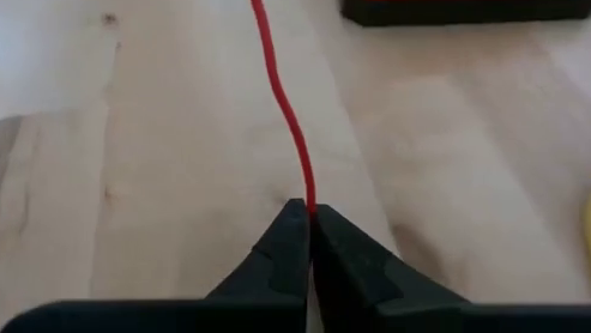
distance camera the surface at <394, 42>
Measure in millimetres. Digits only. 165
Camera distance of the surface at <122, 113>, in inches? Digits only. 5.7
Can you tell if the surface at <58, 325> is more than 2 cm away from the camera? Yes
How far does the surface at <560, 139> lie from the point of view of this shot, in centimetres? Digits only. 13.4
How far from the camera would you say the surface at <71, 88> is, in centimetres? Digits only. 15.3
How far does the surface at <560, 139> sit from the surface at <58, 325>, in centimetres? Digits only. 15.0
